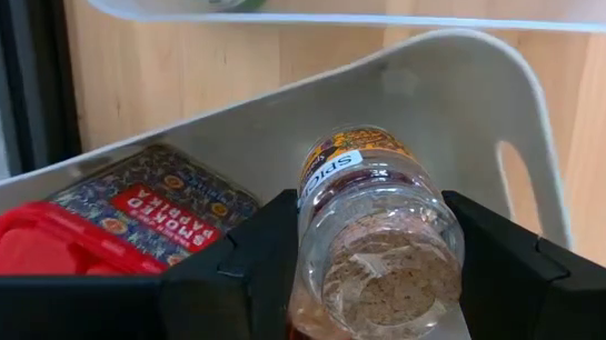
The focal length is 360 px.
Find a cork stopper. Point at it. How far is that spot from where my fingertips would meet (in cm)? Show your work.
Where the fingertips would meet: pixel (369, 206), depth ≈ 11.0 cm
Cork stopper: pixel (393, 272), depth ≈ 7.4 cm
Forward = object depth - fingertip depth = 7.4 - 11.0 = -3.6 cm
Right of the fingertips ≈ 0.2 cm
Down from the fingertips ≈ 0.8 cm
Distance = √(forward² + right² + down²) = √((-3.6)² + 0.2² + 0.8²) = 3.7 cm
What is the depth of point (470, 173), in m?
0.173
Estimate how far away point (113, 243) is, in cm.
10.4
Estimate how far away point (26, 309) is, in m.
0.035
